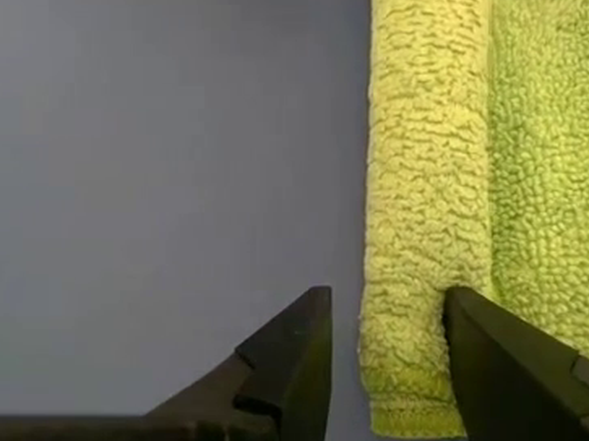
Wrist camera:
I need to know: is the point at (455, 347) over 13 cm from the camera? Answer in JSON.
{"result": false}
